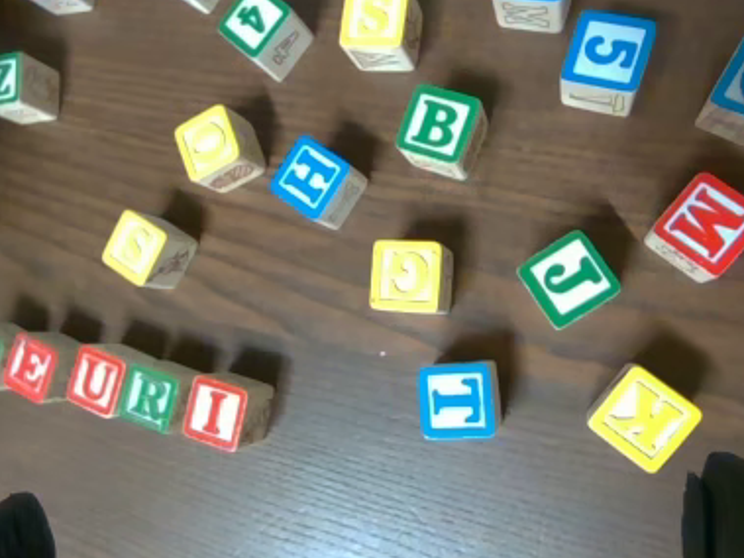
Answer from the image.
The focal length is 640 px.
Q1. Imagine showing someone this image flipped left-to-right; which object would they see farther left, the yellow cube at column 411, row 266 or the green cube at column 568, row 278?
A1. the green cube

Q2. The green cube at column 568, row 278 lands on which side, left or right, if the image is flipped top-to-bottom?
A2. right

